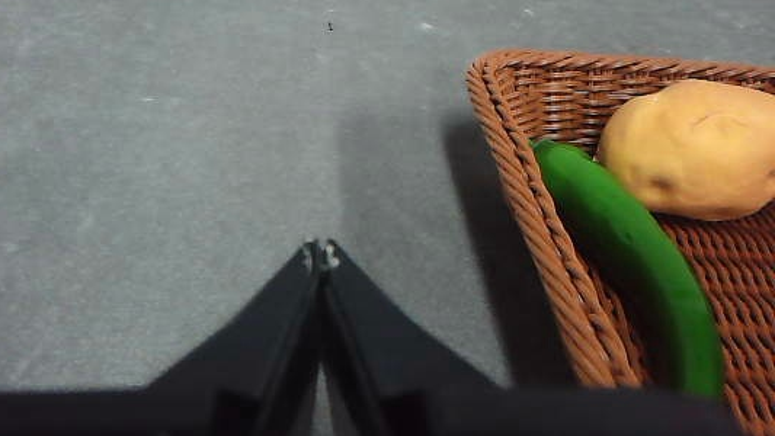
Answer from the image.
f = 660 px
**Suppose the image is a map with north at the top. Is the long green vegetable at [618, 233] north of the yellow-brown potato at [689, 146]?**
no

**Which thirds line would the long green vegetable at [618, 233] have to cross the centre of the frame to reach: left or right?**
left

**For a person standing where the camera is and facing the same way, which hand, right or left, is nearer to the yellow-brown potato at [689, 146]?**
right

